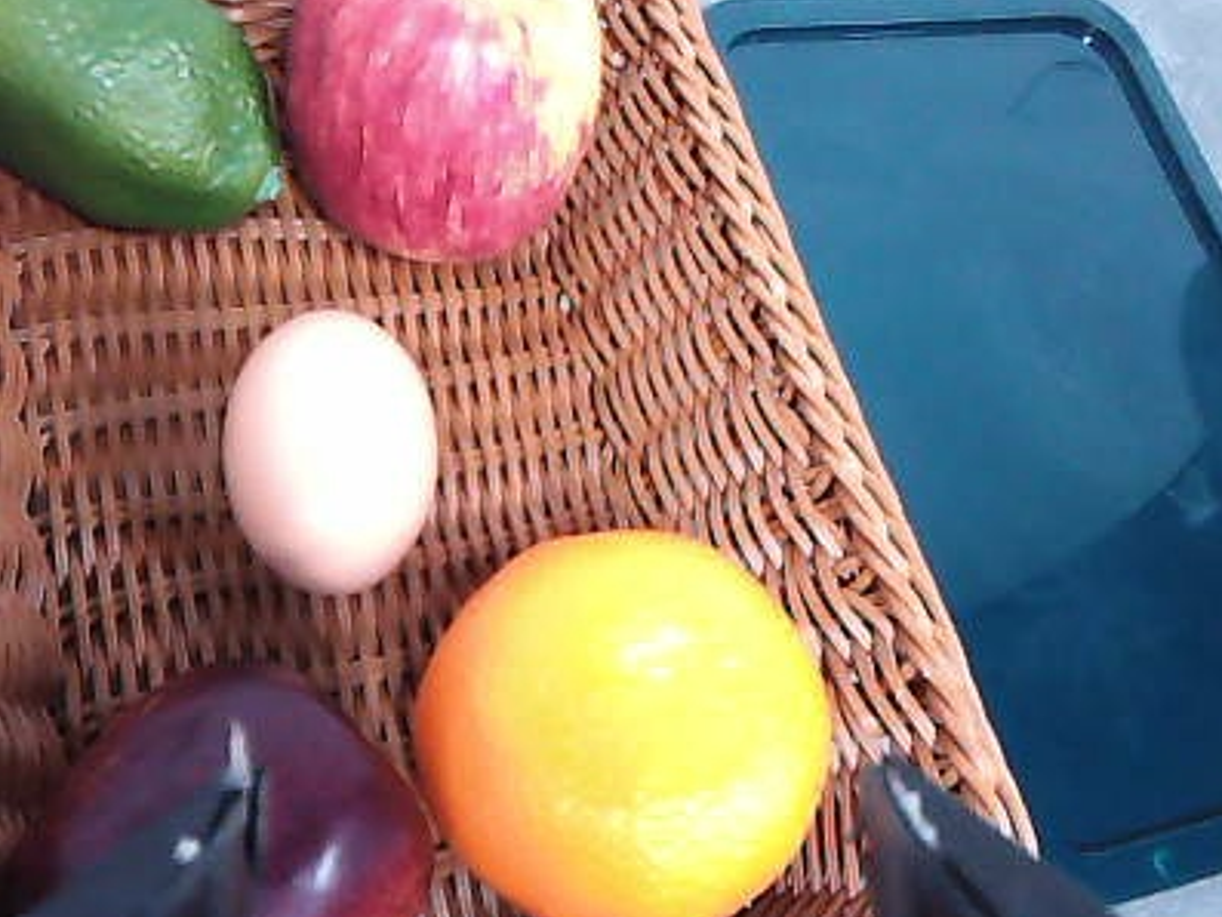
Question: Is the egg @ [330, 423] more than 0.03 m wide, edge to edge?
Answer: Yes

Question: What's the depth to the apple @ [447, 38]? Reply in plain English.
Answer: Relative to the camera, the apple @ [447, 38] sits at a depth of 0.287 m.

